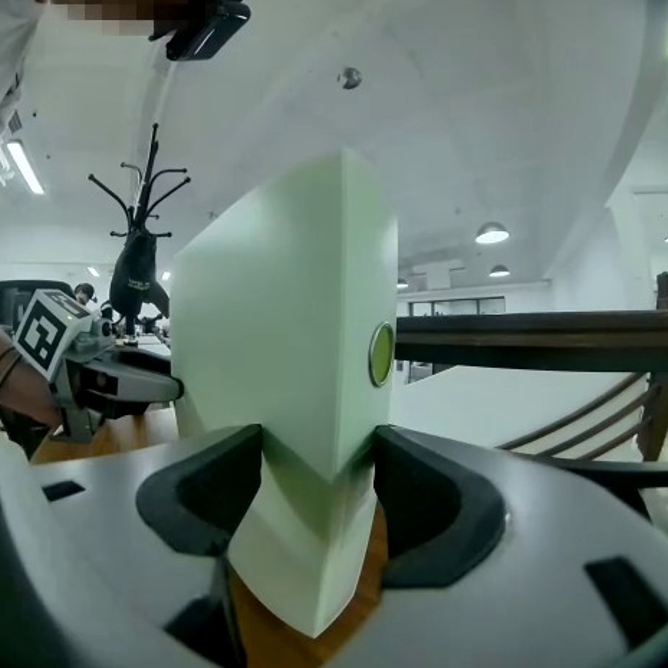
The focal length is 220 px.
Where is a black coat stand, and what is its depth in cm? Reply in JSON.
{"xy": [141, 230], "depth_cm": 57.4}
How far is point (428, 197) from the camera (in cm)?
340.9
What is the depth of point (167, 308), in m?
0.687
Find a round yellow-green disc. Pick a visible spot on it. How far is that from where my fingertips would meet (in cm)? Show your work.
Where the fingertips would meet: at (300, 424), depth ~ 10.7 cm
Round yellow-green disc: at (382, 354), depth ~ 10.2 cm
Ahead = object depth - fingertip depth = 10.2 - 10.7 = -0.5 cm
Right of the fingertips ~ 4.0 cm
Down from the fingertips ~ -3.8 cm
Total distance = sqrt(ahead**2 + right**2 + down**2) = sqrt((-0.5)**2 + 4.0**2 + (-3.8)**2) = 5.5 cm
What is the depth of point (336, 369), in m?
0.085
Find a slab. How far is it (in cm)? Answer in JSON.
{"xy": [283, 344], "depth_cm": 10.0}
